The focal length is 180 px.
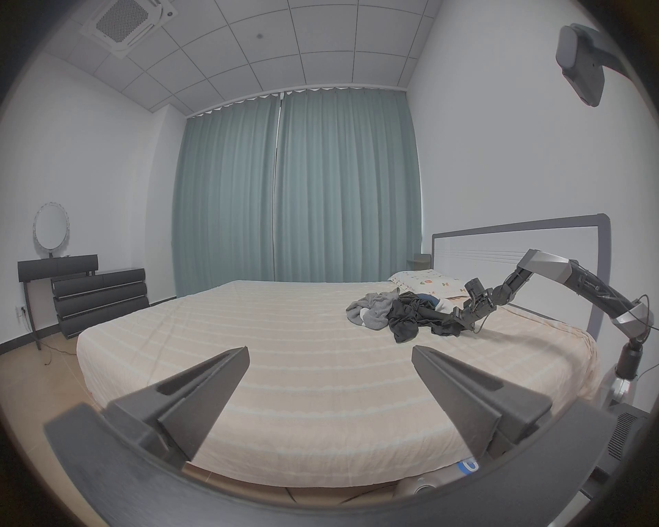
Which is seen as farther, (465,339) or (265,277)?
(265,277)

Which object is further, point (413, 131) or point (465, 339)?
point (413, 131)

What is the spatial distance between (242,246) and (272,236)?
396 millimetres

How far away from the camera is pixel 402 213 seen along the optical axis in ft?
6.233

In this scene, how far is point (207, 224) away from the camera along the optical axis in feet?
6.597

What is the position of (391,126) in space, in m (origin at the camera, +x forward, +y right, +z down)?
(1.797, 0.777, -1.688)

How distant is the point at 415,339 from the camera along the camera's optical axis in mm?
553

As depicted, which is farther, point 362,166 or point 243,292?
point 362,166

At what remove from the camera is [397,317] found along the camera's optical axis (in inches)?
26.39

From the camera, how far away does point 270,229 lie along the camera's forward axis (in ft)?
6.472

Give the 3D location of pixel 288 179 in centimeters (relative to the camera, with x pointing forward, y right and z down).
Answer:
(191.4, -45.9, -96.5)

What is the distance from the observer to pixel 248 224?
6.497ft

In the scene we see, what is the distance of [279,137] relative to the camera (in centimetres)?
187.1

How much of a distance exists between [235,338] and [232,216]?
73.16 inches

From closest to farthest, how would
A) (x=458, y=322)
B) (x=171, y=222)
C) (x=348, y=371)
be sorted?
1. (x=348, y=371)
2. (x=458, y=322)
3. (x=171, y=222)

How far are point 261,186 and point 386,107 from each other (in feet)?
6.272

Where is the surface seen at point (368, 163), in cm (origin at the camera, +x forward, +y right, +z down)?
(185.7, 46.1, -114.2)

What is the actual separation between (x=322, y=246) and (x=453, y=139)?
1.640 metres

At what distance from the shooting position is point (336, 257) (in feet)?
6.443

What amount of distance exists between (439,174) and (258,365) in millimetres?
1957

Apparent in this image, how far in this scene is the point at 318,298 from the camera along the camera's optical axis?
1.113m

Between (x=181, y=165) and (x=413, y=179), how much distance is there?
3.230m

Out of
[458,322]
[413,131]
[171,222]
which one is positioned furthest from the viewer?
[171,222]
